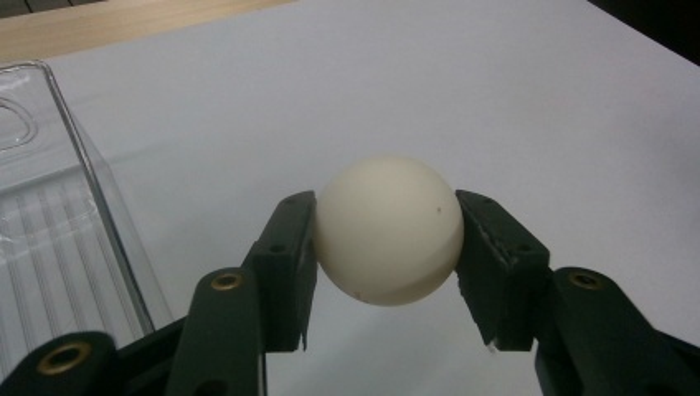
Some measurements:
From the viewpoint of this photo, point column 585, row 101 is 0.35 m away.
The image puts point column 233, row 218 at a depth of 0.22 m.
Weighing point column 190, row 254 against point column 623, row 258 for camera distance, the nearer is point column 190, row 254.
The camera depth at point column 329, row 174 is 0.25 m.
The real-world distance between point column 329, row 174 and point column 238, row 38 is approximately 0.16 m.
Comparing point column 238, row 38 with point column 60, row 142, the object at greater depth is point column 238, row 38.
